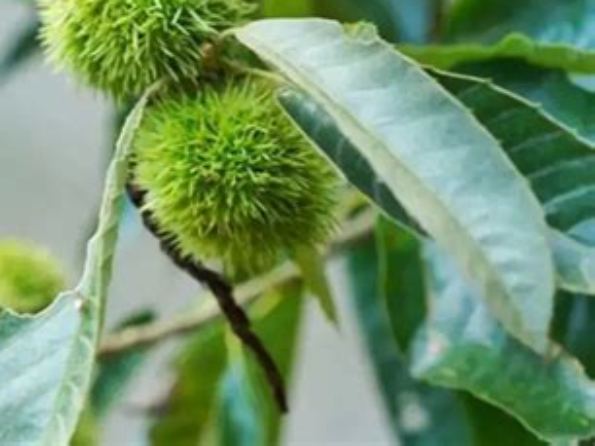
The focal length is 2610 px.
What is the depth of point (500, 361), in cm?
75.4
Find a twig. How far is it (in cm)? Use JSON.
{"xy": [212, 308], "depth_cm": 90.5}
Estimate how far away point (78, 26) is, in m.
0.75
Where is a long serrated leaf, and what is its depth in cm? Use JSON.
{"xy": [426, 156], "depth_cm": 65.4}
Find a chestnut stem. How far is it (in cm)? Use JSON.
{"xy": [218, 295], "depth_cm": 74.8}
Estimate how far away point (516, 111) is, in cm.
72.1
